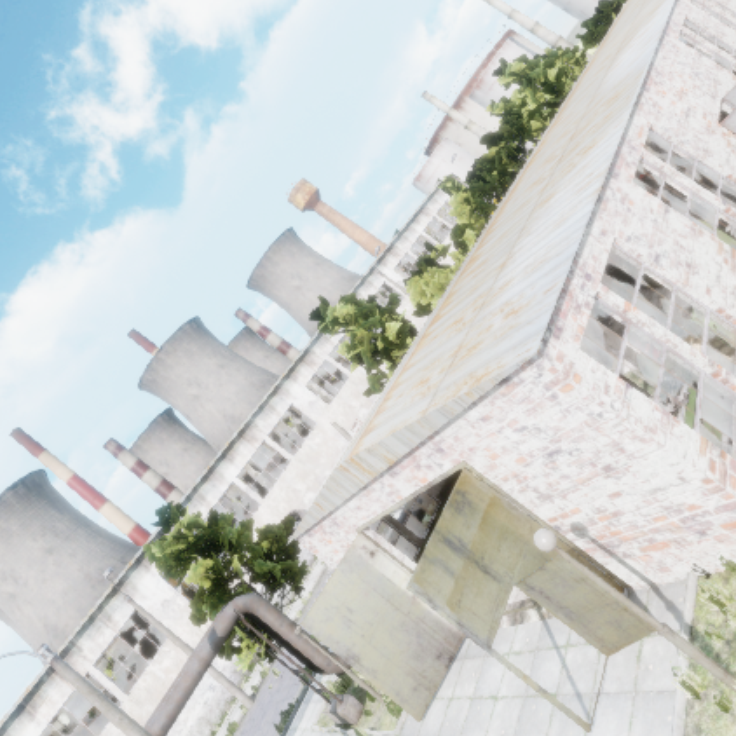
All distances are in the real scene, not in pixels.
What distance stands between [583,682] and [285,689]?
66.2 ft

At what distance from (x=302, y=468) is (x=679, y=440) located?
3605 centimetres

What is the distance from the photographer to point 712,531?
10284 millimetres

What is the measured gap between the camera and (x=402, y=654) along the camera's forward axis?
634 inches

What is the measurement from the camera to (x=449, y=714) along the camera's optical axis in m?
15.2

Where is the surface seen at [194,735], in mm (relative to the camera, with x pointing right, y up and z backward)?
(-10073, -20564, -33459)

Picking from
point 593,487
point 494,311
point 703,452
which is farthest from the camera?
point 494,311

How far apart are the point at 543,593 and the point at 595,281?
19.3ft

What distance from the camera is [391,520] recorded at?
816 inches

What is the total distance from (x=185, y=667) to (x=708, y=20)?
32.4m

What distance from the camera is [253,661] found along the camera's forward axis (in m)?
36.4

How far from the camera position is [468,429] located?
11357mm

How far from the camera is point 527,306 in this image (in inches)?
427

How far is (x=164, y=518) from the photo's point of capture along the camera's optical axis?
21626 mm

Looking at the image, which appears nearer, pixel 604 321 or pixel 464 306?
pixel 464 306

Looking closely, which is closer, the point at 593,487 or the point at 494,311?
the point at 593,487

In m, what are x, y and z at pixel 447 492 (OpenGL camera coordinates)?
(2.83, -4.51, -22.27)

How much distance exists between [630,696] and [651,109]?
48.3ft

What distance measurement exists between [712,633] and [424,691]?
329 inches

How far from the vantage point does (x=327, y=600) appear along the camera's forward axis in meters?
15.9

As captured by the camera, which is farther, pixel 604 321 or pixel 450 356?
pixel 604 321

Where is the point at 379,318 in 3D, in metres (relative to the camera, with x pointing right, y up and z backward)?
(0.48, 2.78, -29.61)

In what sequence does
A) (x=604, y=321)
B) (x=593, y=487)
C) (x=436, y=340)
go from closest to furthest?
(x=593, y=487)
(x=436, y=340)
(x=604, y=321)
